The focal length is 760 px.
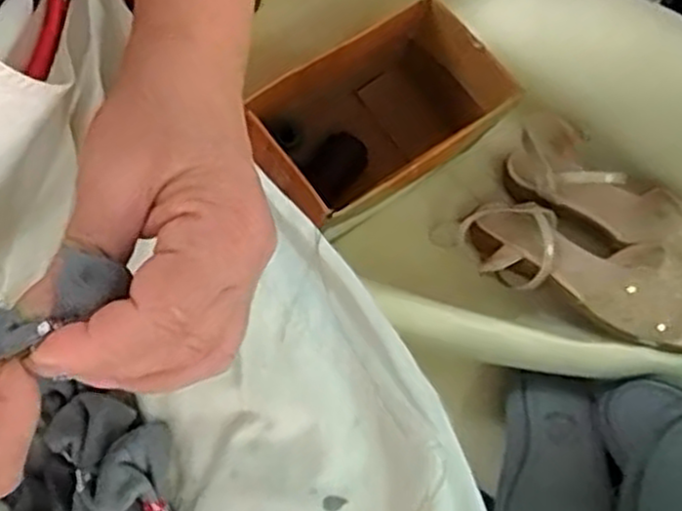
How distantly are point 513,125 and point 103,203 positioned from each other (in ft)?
2.294

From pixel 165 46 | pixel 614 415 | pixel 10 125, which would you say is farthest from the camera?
pixel 614 415

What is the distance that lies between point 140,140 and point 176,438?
0.588ft

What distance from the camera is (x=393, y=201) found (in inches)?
34.62

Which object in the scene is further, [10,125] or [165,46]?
[165,46]

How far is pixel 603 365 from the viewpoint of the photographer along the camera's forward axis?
774 millimetres

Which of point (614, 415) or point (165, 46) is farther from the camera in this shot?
point (614, 415)

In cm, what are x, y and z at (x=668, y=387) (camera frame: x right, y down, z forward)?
(27.8, 11.2, 76.1)

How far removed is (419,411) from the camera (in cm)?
36.7

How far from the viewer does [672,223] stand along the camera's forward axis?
85.2 centimetres

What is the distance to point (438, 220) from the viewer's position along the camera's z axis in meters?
0.872

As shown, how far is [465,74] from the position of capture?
30.23 inches

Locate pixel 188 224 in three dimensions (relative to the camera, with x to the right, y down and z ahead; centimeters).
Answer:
(-4.8, -1.0, 23.3)

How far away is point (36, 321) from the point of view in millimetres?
232

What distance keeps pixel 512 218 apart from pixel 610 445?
0.745 ft

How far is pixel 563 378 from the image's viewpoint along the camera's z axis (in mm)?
802

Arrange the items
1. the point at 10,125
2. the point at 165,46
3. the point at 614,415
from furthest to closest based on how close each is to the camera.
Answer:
the point at 614,415, the point at 165,46, the point at 10,125

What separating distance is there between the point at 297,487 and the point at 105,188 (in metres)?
0.172

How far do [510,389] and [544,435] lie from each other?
5.0cm

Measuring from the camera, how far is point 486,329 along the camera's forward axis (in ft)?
2.518

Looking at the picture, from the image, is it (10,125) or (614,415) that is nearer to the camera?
(10,125)

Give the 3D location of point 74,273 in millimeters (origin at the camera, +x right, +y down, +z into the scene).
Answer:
(-87, 6, 237)

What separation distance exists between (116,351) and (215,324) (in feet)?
0.120
